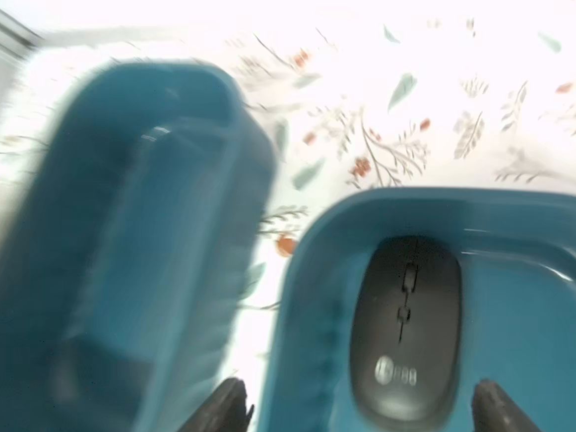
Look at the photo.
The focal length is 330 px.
How far from the camera would you say the black mouse at (405,331) is?

17.3 centimetres

How far is point (126,304) from me, looking through this camera?

31.4 centimetres

Give me the direct distance from the black mouse at (405,331) to point (179,397).

13.1 centimetres

At what distance from the camera does point (179,397) appear?

20.5 centimetres

